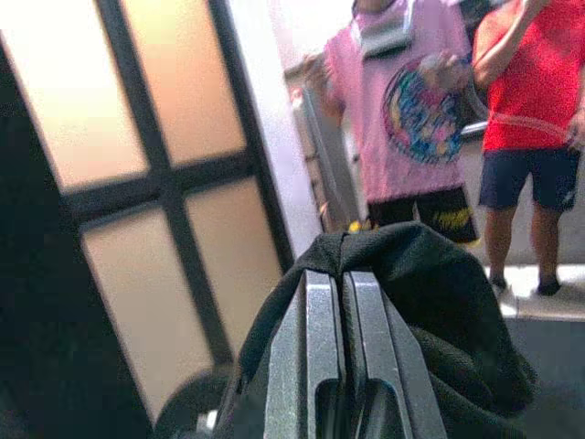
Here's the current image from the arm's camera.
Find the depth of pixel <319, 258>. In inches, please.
4.2 in
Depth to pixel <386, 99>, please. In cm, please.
114.3 cm
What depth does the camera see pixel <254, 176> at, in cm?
113.5 cm
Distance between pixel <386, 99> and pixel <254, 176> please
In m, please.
0.471 m
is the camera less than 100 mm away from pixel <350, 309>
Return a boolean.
true
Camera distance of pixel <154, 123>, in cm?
88.0 cm
